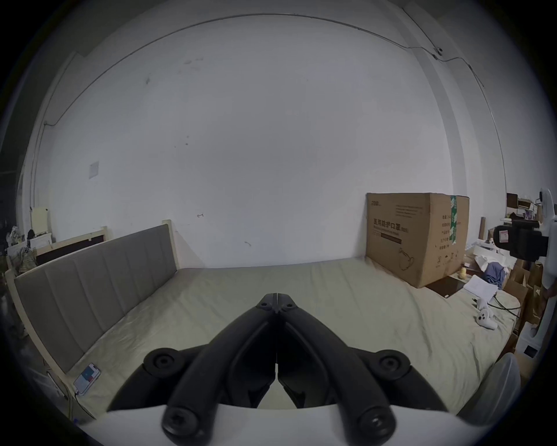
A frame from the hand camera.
Estimate how far from the lens the point at <371, 240> is. Measure in m. Number only. 1.148
What's the as-the-crow-flies distance from the point at <321, 313> to the point at <324, 258>? Measure in m. Number only. 0.647
Tell me the distance from the viewpoint to the point at <324, 258>. Measure in m. Number only. 1.216
distance from camera to the point at <336, 203>? Measure in m. Number only. 1.163
I'd like the distance from the camera to the point at <382, 287>. Measure in m. Number only. 0.722
Can you tell if the point at <317, 186> is closer to the camera than the point at <321, 313>? nope
Camera distance of the point at <398, 114>? Measure in m. Number only. 1.060
how far is the point at <336, 203> from the point at <317, 186> in real life
Measure in m. Number only. 0.190
